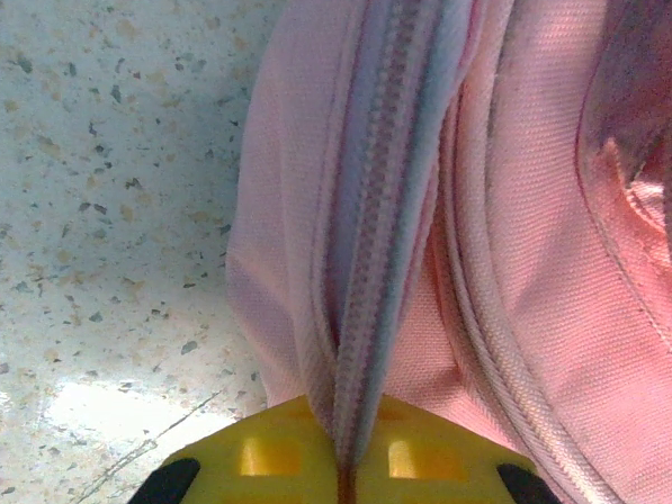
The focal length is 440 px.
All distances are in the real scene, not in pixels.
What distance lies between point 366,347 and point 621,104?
0.085 m

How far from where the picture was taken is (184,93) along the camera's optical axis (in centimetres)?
10.2

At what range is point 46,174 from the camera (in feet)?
0.316

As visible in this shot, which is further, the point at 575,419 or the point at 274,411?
the point at 575,419

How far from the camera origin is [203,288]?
0.114m

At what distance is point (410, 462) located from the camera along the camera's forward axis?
0.236ft

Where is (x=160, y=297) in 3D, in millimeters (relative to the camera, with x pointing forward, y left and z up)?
(111, 44, -12)

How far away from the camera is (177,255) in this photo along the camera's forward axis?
0.110 metres

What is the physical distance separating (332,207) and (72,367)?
8.3 centimetres

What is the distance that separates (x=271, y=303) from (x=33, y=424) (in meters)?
0.068

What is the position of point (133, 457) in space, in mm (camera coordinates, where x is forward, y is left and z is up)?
(118, 55, -56)

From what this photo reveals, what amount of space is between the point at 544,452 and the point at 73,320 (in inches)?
4.75

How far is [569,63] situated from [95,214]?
0.368 ft

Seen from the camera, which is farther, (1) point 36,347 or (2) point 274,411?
(1) point 36,347

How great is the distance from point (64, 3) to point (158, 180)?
40 mm

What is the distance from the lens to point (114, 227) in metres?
0.104

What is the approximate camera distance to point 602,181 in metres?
0.102

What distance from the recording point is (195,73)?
0.336 ft

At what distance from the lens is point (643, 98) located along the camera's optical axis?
99 mm

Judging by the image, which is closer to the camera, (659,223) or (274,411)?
(274,411)

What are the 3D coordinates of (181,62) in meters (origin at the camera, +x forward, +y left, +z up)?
(0.101, 0.035, 0.044)
